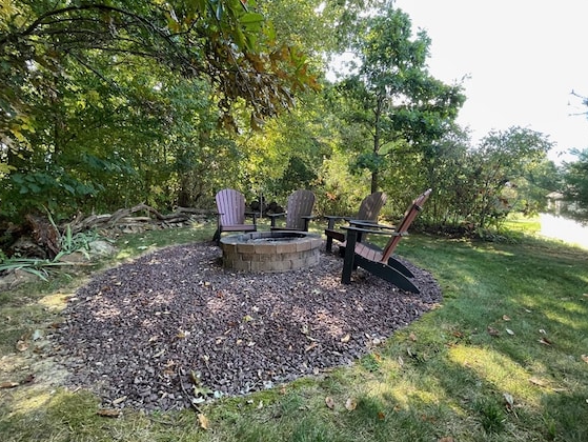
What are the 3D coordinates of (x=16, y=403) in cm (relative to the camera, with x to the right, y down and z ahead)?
(-129, 85, 148)

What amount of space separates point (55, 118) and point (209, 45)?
239 cm

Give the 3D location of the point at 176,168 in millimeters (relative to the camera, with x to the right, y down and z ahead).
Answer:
(-2640, -1183, 6859)

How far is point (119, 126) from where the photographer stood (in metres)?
3.90

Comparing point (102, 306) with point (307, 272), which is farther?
point (307, 272)

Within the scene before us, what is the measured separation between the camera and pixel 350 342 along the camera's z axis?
2.03 metres

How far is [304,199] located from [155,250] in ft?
7.47

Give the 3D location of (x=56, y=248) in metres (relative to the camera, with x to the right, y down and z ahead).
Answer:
(-2.73, 0.31, 3.59)

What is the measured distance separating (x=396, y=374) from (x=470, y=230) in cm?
523

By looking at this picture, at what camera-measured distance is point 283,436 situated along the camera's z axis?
1.31 m

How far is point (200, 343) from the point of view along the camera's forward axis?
195 cm

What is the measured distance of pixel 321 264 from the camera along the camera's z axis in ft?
12.0

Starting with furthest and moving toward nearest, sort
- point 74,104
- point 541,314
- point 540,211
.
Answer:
point 540,211, point 74,104, point 541,314

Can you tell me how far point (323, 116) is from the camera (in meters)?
8.28

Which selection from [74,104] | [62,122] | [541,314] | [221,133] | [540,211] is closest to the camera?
[541,314]

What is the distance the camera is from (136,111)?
12.6 ft

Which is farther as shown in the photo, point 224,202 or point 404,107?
point 404,107

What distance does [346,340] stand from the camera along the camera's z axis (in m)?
2.04

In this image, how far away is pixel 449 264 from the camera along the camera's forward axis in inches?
156

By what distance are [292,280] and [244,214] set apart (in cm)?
217

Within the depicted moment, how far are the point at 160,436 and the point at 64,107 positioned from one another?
3.63 m

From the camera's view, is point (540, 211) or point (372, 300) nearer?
point (372, 300)

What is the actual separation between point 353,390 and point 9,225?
414 centimetres
